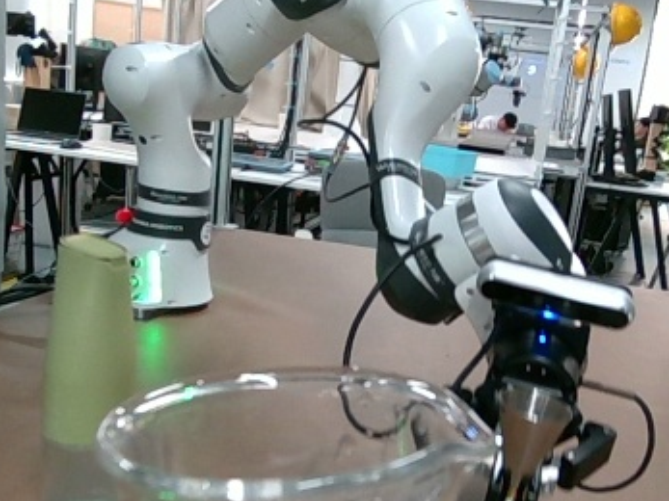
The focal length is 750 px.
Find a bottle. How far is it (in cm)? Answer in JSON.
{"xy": [91, 345], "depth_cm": 54.8}
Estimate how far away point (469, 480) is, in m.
0.692
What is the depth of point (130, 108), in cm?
103.2
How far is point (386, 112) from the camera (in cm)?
79.6
